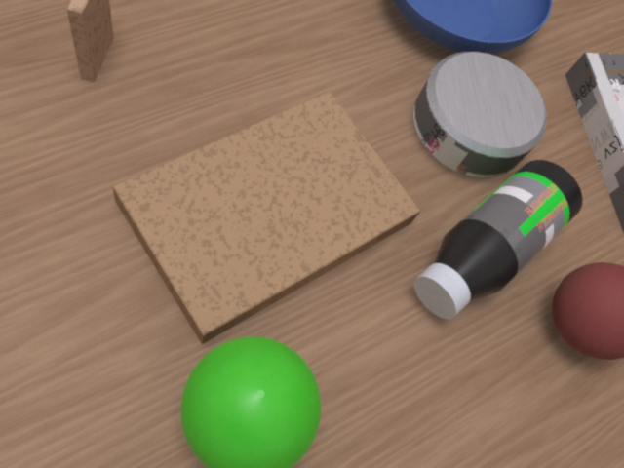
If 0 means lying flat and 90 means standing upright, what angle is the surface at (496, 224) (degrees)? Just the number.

17

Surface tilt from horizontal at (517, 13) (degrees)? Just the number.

33

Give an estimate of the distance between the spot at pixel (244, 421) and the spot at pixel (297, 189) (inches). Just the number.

6

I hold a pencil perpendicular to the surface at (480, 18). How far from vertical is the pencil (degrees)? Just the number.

0

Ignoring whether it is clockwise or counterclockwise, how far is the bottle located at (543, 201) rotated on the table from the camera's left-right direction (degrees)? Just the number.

43

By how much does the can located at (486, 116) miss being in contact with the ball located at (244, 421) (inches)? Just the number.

7

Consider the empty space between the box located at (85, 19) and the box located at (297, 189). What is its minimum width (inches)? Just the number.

3

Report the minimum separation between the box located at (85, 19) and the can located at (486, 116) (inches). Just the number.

8

